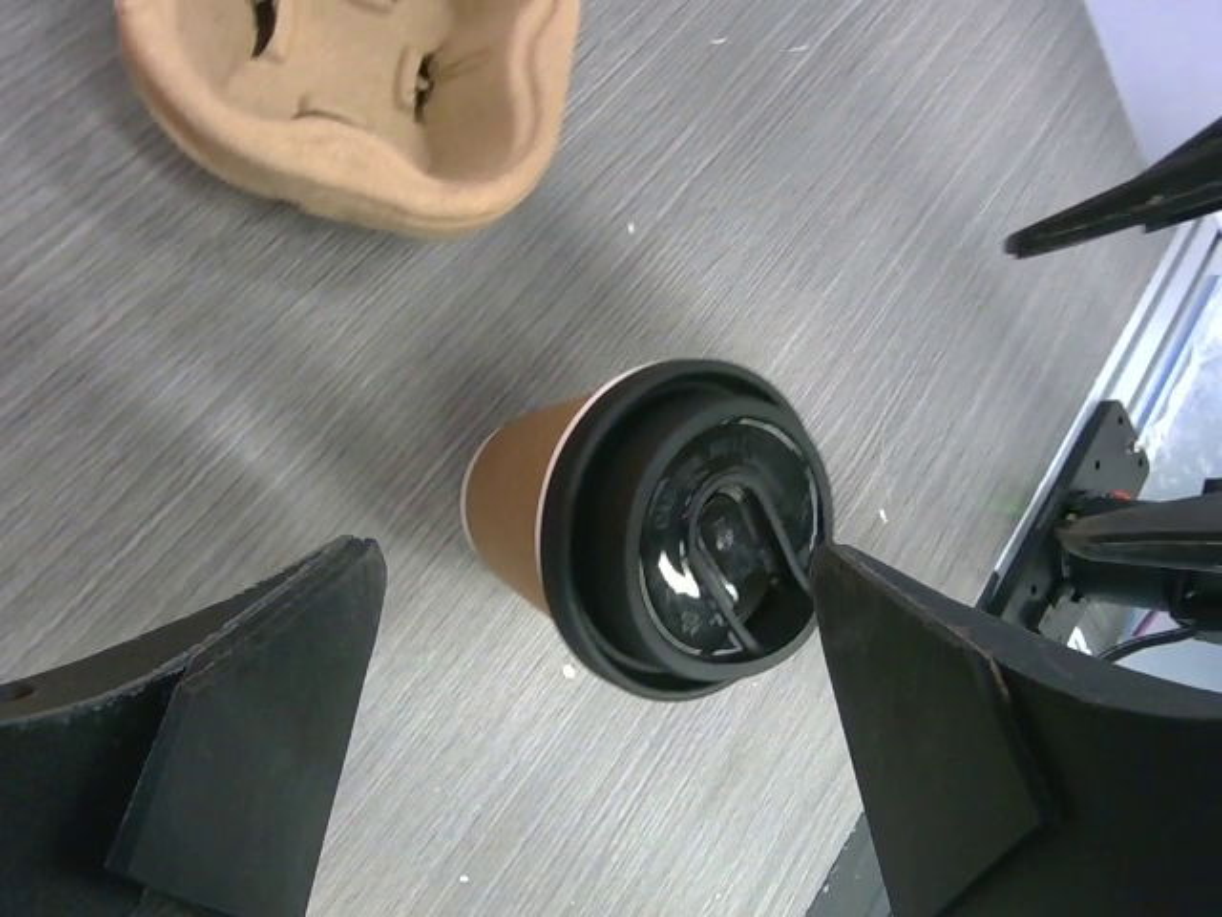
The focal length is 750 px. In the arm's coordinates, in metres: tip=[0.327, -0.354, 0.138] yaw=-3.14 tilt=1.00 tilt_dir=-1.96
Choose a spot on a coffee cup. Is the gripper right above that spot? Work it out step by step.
Coffee cup: at (652, 507)
Spot straight below the gripper: (532, 542)
Error right in the picture: about 0.024 m
Error up in the picture: about 0.008 m
Picture right, in the arm's axes = (cos(yaw), sin(yaw)) = (cos(-3.14), sin(-3.14)) = (-1.000, -0.002)
Picture up, in the arm's axes = (-sin(yaw), cos(yaw)) = (0.002, -1.000)
Move = error right * picture right + error up * picture up = 0.024 * (-1.000, -0.002) + 0.008 * (0.002, -1.000) = (-0.024, -0.008) m
New position = tip + move = (0.327, -0.354) + (-0.024, -0.008) = (0.303, -0.362) m
Length of the move = sqrt((-0.024)^2 + (-0.008)^2) = 0.025 m
Lined up (within 0.02 m)? 0.025 >= 0.02, so no
